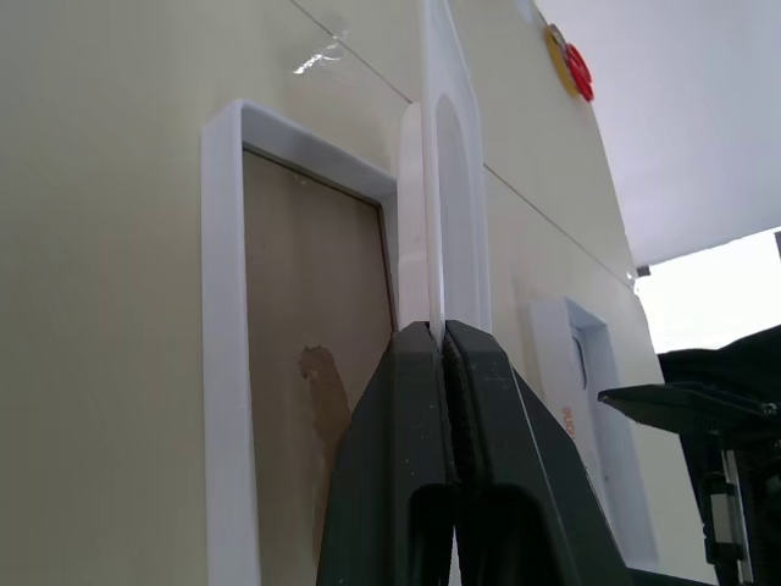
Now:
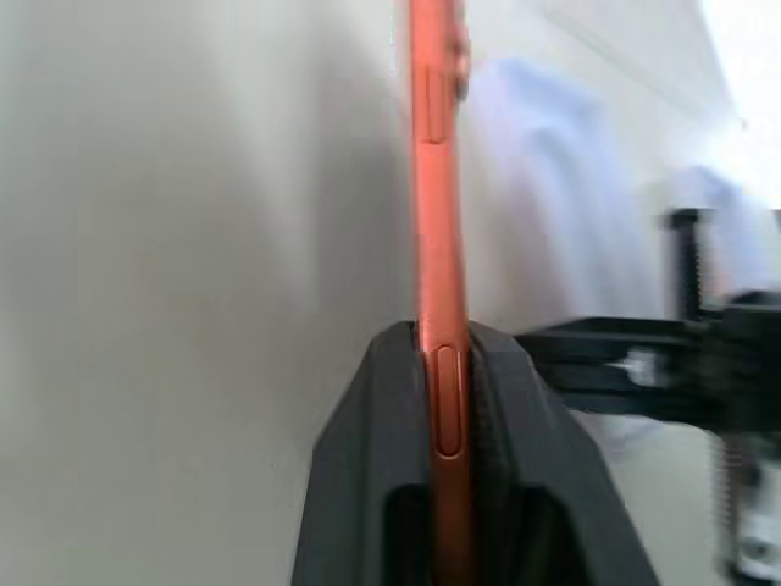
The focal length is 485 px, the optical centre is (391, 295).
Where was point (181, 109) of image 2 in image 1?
out of view
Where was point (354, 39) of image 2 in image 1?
[48, 34]
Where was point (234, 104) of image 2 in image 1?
out of view
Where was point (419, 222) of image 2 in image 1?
moved
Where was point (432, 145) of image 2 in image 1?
moved
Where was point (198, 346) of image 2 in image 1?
out of view
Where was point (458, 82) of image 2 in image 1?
moved
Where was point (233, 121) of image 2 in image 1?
out of view
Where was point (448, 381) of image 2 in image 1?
moved
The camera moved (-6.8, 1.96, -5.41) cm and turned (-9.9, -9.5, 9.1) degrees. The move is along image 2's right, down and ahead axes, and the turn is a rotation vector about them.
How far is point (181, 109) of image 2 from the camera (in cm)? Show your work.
Match in image 1: out of view, so can't triangulate
Estimated depth ≈ 13.1 cm
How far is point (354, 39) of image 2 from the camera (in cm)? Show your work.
Match in image 1: (48, 34)
Lens distortion: small
Without the rotation = (48, 34) rotated by (9.9, 9.5, -9.1) degrees = (89, 5)
Parallax in x = 89 − 354 = -265 px
Pixels from centre = 89 − 391 = -302 px
Depth = (focal length × move right − pixels from centre × move ahead) ÷ parallax = (485 × (-6.8) − (-302) × (-5.41)) ÷ (-265) = (-3298 − 1633.82) ÷ (-265) = -4931.82 ÷ (-265) = 18.6 cm
